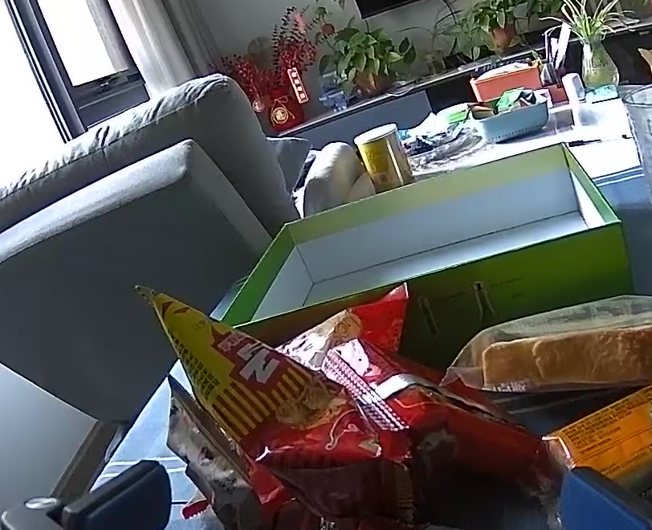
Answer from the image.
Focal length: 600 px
Query: Find the depth of the spot at (35, 352).
A. 138.3 cm B. 213.2 cm C. 89.7 cm
Result: C. 89.7 cm
Query: Tell me: the spot at (596, 220) or the spot at (38, 475), which is nearer the camera?
A. the spot at (596, 220) B. the spot at (38, 475)
Result: A. the spot at (596, 220)
Query: I need to know which is nearer the camera, the spot at (311, 271) or the spot at (503, 427).
A. the spot at (503, 427) B. the spot at (311, 271)
Result: A. the spot at (503, 427)
Query: Could you work out the distance between the spot at (38, 475) and the spot at (128, 278)?
A. 300.4 cm B. 153.9 cm C. 586.4 cm D. 78.8 cm
Result: D. 78.8 cm
Query: what depth is the spot at (235, 231) at
A. 35.0 cm B. 74.9 cm
Result: B. 74.9 cm
Query: How far is it from the spot at (596, 220) over to the spot at (503, 427)?
A. 11.4 cm B. 42.1 cm C. 21.9 cm D. 5.9 cm
Result: C. 21.9 cm
Query: Give the depth of the spot at (128, 278) relative to the camera.
A. 78.5 cm B. 43.5 cm C. 141.7 cm D. 255.7 cm
Result: A. 78.5 cm
Query: distance from the spot at (235, 231) to the spot at (311, 271)?
A. 31.2 cm B. 20.2 cm
Result: B. 20.2 cm
